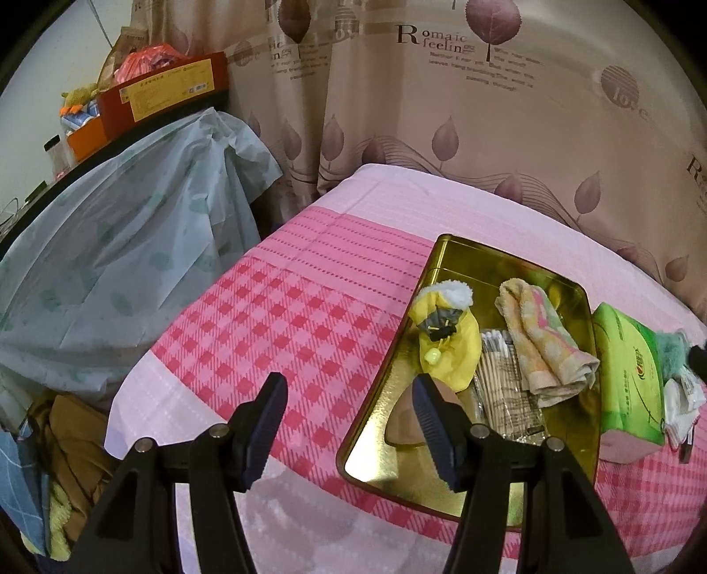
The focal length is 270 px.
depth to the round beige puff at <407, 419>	161 millimeters.
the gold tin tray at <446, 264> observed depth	278 millimeters.
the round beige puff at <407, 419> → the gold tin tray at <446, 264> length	178 millimeters.
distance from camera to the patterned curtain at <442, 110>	377 millimeters.
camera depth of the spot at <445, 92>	346 millimeters.
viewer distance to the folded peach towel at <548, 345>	175 millimeters.
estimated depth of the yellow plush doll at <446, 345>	192 millimeters.
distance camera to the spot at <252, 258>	312 millimeters.
